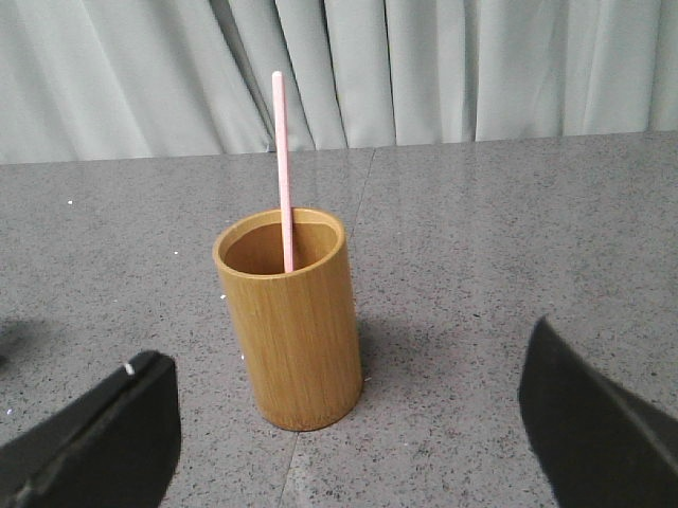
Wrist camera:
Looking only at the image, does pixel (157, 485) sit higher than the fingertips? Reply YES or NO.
NO.
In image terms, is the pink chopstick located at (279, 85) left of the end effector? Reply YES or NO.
YES
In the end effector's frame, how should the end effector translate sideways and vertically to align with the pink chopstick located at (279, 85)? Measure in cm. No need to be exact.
It's 4 cm left and 5 cm up.
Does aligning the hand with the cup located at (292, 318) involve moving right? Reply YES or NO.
NO
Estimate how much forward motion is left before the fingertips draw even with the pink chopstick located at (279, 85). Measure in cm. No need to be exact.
25 cm or so.
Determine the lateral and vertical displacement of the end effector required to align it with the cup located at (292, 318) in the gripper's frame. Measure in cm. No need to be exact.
It's 3 cm left and 8 cm down.
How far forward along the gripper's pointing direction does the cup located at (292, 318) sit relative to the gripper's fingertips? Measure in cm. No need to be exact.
17 cm.
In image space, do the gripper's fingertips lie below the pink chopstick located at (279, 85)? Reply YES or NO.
YES.
